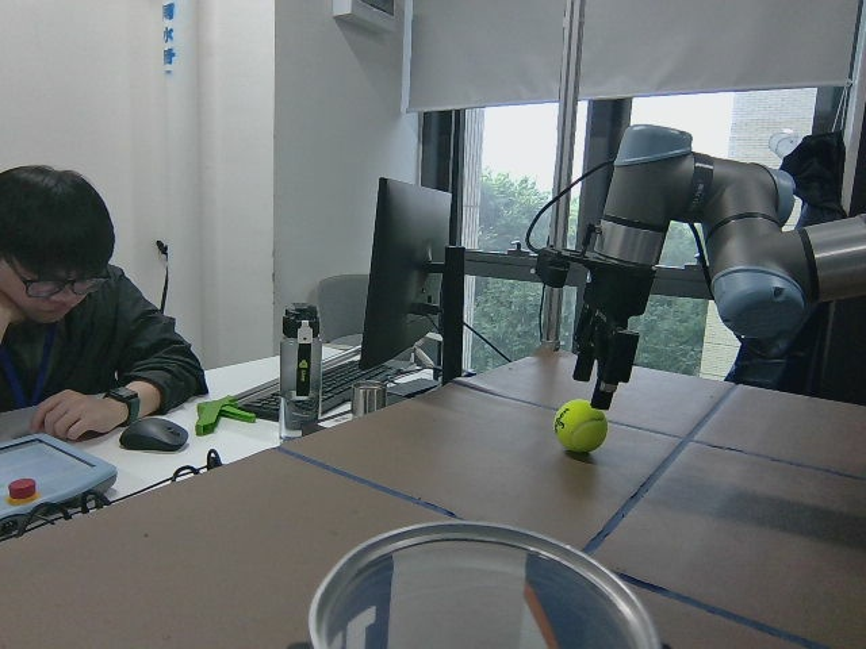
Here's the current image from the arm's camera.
Operator: the ball how wide
Answer in metres.
Robot: 0.065 m
Operator: Depth of the ball from the viewer in metres?
Robot: 0.785 m
